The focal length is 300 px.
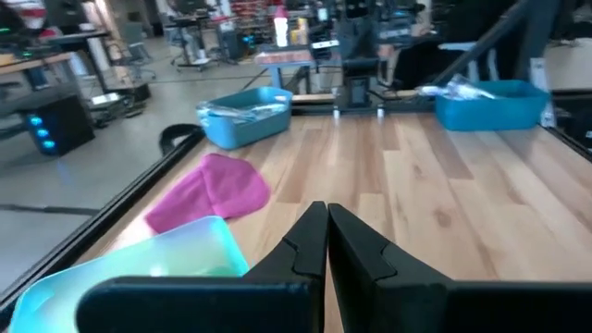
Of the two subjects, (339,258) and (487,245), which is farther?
(487,245)

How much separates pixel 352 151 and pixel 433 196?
192 mm

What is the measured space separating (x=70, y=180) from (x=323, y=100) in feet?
8.849

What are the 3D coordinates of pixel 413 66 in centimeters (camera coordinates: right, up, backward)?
(69.7, 61.7, -179.1)

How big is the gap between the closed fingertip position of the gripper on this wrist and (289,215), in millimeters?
327

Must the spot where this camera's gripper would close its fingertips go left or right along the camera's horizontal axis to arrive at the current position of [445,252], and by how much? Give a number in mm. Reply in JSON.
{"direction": "right", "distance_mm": 160}

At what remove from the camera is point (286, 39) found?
1967 mm

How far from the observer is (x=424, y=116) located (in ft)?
2.336

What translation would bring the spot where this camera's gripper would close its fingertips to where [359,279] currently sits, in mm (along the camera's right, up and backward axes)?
(4, -6, 43)

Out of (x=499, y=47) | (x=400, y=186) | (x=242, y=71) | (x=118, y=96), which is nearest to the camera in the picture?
(x=400, y=186)

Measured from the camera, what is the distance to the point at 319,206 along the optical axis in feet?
0.334

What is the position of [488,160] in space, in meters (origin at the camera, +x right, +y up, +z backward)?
(0.325, 0.014, -0.506)

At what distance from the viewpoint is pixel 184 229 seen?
32.5 centimetres

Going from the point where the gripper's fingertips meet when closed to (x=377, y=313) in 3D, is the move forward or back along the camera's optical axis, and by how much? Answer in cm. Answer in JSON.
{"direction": "back", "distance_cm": 5.2}

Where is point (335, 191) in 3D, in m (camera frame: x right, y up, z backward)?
(0.059, -0.036, -0.473)

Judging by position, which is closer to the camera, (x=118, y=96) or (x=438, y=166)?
(x=438, y=166)

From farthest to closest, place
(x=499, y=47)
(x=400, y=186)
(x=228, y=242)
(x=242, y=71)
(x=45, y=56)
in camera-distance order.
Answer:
(x=242, y=71) → (x=45, y=56) → (x=499, y=47) → (x=400, y=186) → (x=228, y=242)

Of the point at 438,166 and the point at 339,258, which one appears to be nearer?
the point at 339,258

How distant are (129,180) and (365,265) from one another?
277.3 cm

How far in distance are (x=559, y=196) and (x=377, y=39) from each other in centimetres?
36.9

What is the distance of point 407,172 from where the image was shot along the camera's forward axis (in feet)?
1.641

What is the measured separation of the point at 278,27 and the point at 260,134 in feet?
5.022

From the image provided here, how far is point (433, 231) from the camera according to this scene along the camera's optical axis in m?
0.375

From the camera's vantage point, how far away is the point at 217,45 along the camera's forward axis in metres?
5.571

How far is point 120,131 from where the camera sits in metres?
3.554

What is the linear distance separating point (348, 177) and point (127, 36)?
5.762m

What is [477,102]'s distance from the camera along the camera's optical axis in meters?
0.575
